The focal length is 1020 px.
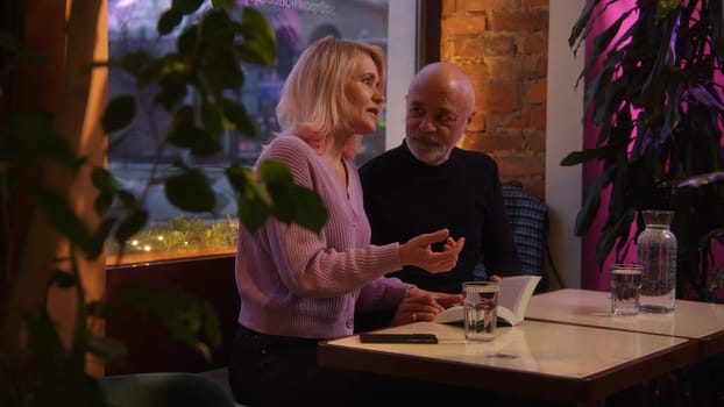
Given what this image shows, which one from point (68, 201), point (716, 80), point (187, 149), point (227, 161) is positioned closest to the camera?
point (68, 201)

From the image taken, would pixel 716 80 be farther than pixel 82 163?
Yes

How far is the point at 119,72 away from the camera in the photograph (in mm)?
3043

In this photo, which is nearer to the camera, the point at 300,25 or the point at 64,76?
the point at 64,76

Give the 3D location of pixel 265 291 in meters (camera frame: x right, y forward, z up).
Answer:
(-0.25, 2.64, -0.23)

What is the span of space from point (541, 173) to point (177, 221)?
182 cm

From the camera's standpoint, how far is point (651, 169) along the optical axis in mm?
3711

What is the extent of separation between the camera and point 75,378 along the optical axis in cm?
54

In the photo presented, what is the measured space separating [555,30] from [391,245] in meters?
2.11

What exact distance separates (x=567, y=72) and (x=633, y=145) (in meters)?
0.65

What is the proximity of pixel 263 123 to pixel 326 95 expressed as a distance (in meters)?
0.92

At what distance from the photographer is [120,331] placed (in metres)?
2.97

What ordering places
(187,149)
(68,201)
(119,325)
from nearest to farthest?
(68,201)
(187,149)
(119,325)

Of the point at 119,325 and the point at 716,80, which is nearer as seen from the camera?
the point at 119,325

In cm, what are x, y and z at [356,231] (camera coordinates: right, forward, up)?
(-1, 285, -8)

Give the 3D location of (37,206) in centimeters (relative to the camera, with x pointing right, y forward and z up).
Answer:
(-16, 50, 0)

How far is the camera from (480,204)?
3438 millimetres

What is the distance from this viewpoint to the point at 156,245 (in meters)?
3.22

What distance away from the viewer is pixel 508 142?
178 inches

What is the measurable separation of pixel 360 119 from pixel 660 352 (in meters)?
1.14

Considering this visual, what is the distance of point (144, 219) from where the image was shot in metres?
0.63

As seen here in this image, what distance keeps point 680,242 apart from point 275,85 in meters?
1.57

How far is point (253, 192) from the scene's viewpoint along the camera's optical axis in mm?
624
